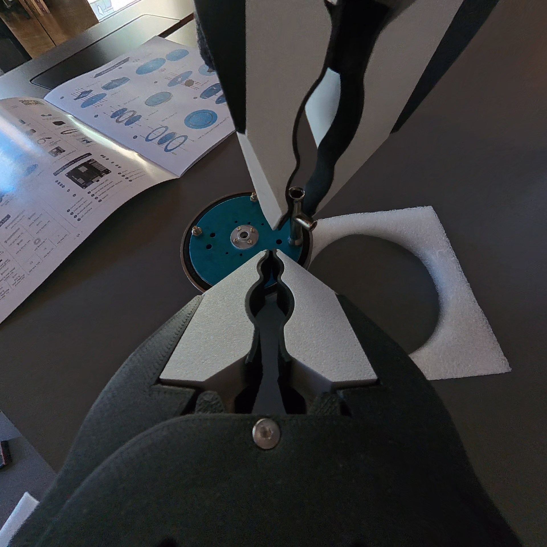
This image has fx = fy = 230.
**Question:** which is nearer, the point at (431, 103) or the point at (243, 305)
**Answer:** point at (243, 305)

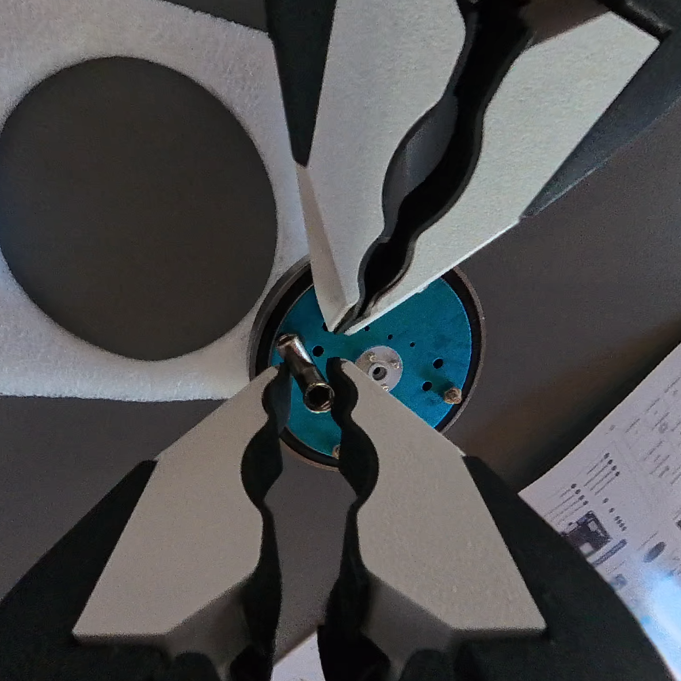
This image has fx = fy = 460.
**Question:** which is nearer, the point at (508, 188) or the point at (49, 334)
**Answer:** point at (508, 188)

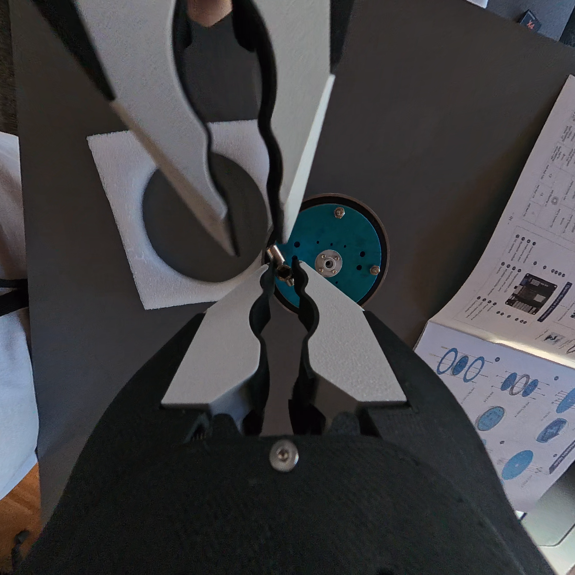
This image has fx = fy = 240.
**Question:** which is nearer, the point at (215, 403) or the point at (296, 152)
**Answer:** point at (215, 403)

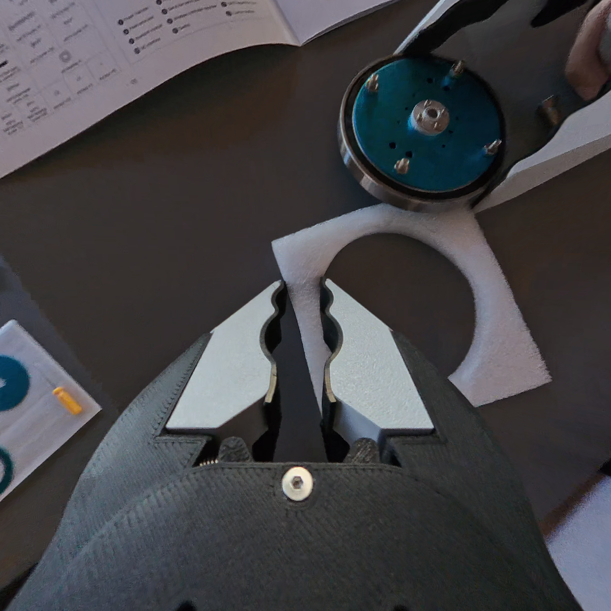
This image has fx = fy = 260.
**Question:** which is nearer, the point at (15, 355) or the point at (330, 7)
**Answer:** point at (15, 355)

